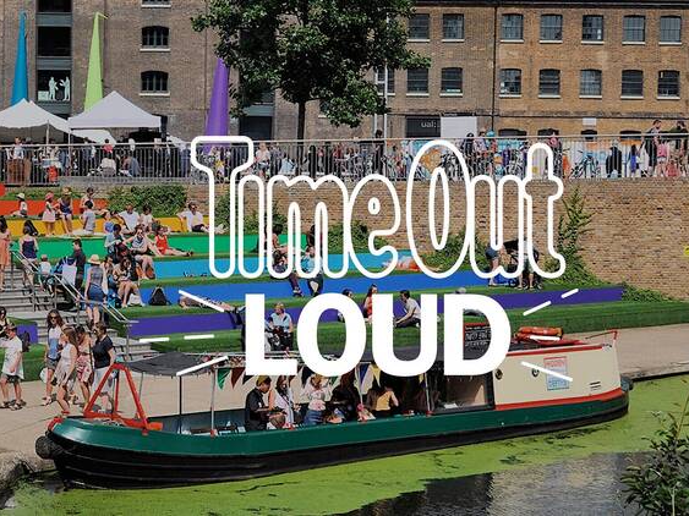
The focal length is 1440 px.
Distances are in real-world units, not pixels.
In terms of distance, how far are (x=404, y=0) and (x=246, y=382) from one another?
20193 millimetres

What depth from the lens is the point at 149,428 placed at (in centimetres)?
2099

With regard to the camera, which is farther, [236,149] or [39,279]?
[236,149]

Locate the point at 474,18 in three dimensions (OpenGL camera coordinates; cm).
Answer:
(538, 992, -5958)

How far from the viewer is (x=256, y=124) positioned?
58247mm

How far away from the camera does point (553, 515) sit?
19.8 metres

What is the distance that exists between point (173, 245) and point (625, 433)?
15.2m

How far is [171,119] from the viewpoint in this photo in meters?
57.4

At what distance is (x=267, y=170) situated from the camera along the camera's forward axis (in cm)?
4165

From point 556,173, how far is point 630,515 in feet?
72.3

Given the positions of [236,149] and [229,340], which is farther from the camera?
[236,149]

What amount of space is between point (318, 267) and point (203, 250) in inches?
168

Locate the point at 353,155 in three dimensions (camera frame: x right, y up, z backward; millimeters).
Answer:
(247, 2950, -41567)

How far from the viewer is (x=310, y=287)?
3418cm

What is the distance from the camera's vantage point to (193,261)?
3484 centimetres

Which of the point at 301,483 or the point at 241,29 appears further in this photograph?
the point at 241,29

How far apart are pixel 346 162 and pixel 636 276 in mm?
8858

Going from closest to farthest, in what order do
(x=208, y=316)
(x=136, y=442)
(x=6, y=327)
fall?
(x=136, y=442) → (x=6, y=327) → (x=208, y=316)

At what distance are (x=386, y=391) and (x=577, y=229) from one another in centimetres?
1790

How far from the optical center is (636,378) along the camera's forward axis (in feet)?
96.7

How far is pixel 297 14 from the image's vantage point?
42759 millimetres

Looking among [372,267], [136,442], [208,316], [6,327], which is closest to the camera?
[136,442]

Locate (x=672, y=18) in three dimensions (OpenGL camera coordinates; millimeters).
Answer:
(13758, 10038, -60122)
